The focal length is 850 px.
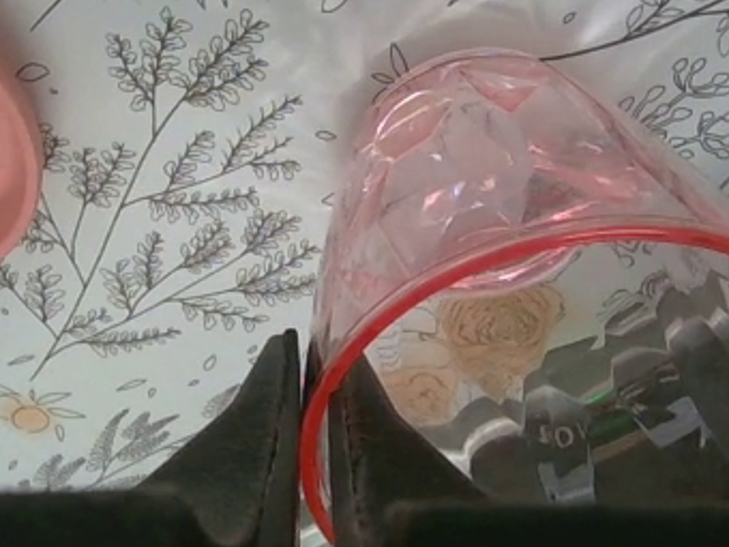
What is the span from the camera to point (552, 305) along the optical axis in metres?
0.226

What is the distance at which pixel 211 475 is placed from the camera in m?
0.087

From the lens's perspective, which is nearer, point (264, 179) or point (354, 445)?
point (354, 445)

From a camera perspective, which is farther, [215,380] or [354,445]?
[215,380]

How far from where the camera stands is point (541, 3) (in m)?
0.180

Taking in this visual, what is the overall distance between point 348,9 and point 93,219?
80 mm

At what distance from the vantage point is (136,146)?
0.630 feet

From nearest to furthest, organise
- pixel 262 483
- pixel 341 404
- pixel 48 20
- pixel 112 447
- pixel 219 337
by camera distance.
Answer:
pixel 262 483 → pixel 341 404 → pixel 48 20 → pixel 219 337 → pixel 112 447

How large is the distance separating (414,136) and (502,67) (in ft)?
0.080

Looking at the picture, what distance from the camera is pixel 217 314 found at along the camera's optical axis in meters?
0.223

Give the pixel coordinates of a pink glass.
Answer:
(541,234)

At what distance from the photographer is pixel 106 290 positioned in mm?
216

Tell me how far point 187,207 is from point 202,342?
0.043 m

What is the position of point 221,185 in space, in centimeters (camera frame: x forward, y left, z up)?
(20.0, 3.4, 2.1)

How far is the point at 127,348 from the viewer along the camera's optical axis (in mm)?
228

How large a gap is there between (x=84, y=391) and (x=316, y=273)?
0.077m

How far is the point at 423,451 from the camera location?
9.5 cm

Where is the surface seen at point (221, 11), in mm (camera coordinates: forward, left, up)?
(175, 30, 55)
